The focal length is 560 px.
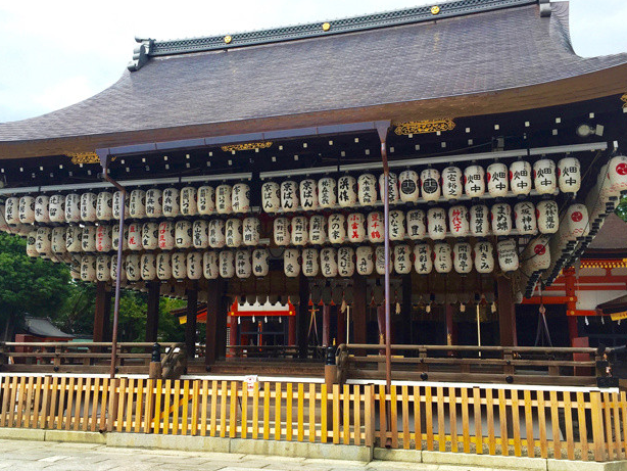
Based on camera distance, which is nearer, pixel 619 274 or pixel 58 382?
pixel 58 382

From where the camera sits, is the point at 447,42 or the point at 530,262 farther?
the point at 447,42

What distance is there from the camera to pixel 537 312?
21.4m

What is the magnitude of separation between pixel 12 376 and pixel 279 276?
255 inches

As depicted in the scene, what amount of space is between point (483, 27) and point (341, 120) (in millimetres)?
8106

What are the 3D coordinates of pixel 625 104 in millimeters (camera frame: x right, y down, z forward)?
(4657, -1955, 8560)

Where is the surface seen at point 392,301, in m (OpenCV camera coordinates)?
(2.06, 1.73, 14.84)

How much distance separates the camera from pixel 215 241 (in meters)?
11.5

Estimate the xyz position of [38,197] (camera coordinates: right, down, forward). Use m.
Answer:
(-6.06, -0.83, 12.23)

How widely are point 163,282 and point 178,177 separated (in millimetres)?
4215

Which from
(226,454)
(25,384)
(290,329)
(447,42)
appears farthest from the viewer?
(290,329)

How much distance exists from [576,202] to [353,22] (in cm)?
925

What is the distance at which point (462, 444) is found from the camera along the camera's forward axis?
27.7 feet

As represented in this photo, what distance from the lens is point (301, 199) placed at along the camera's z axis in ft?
35.3

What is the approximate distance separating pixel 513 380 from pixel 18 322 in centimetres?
3497

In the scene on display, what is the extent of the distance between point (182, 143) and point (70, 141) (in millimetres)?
2333

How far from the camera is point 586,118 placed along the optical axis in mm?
9177

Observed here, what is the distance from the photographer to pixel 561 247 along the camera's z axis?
11.9m

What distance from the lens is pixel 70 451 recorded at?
888 centimetres

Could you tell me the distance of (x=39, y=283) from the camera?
33.8m

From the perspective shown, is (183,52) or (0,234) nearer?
(183,52)

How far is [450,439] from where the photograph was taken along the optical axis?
323 inches

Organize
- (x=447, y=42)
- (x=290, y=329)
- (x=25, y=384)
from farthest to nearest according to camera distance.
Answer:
(x=290, y=329) > (x=447, y=42) > (x=25, y=384)
